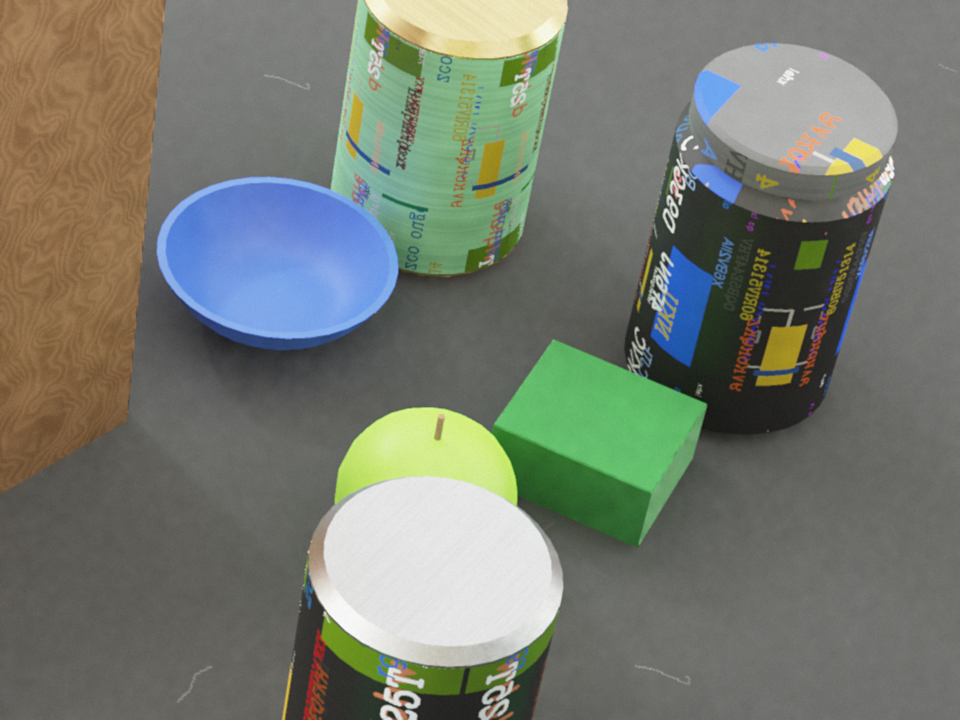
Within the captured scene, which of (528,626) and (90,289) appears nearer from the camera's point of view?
(528,626)

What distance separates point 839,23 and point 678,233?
10.78 inches

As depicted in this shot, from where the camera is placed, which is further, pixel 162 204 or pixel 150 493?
pixel 162 204

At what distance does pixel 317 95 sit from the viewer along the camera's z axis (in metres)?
1.20

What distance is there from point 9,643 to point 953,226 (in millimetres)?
429

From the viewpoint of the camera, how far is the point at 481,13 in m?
1.06

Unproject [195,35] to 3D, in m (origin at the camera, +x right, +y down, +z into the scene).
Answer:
(-0.114, -0.130, 1.212)

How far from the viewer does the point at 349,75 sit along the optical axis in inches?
43.19

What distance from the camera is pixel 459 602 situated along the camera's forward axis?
0.86 metres

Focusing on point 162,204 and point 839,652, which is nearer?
point 839,652

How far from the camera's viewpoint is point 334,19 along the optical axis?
1.23 m

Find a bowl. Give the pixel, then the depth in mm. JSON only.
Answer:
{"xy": [277, 262], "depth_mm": 1114}

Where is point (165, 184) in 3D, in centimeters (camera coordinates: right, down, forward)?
(-11.8, -6.6, 114.3)

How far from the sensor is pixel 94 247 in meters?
0.97

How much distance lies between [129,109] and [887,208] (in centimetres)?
36.8

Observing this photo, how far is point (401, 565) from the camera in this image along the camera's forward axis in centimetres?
86.7

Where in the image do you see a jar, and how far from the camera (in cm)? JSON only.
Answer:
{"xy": [762, 234], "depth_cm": 101.7}

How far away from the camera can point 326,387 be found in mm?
1075

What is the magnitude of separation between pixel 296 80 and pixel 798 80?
0.24 m
